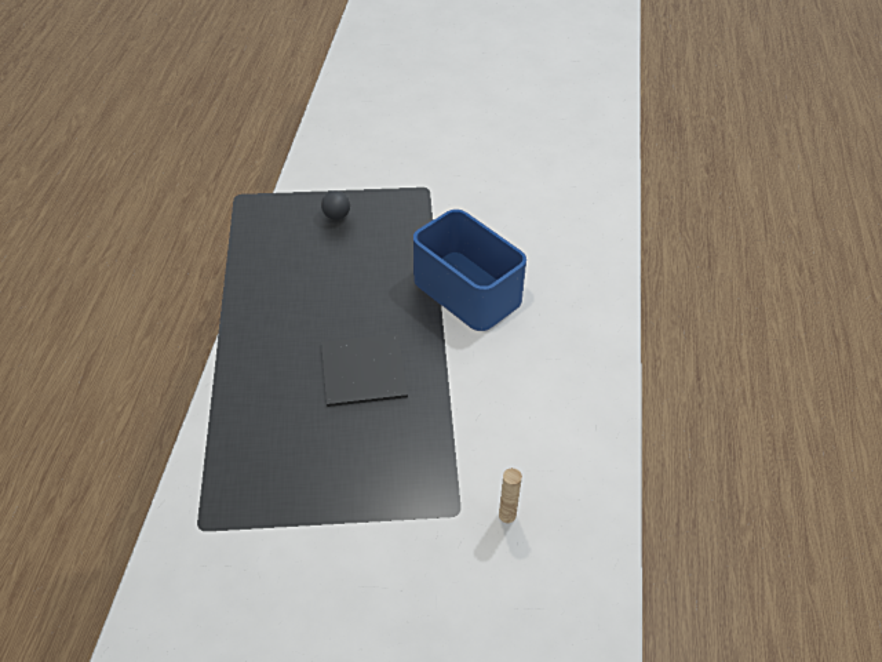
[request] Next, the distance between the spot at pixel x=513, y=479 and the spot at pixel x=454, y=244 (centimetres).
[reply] 40.1
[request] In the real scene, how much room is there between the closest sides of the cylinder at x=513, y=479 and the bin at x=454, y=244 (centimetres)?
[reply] 24.6
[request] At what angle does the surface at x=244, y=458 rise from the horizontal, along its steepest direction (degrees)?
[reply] 0
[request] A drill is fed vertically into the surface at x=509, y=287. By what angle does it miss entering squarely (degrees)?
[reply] 90
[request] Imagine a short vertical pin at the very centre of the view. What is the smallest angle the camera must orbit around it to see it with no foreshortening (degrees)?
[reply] 49
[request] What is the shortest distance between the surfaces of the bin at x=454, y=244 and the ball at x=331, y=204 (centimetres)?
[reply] 13.6
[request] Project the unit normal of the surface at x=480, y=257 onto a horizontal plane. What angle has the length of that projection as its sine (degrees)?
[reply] 89
